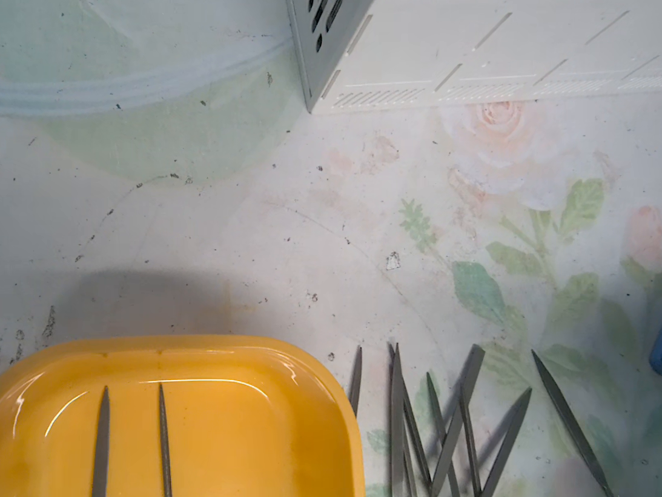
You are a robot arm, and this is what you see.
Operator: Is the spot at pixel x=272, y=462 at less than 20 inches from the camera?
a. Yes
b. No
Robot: a.
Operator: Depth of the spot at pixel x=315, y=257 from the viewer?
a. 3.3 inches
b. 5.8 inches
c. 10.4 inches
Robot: c.
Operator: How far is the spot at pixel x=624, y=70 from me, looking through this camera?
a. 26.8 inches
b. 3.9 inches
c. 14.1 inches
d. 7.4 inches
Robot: c.
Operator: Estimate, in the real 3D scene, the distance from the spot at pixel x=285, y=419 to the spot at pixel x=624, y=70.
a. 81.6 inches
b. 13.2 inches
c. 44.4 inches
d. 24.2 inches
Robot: b.
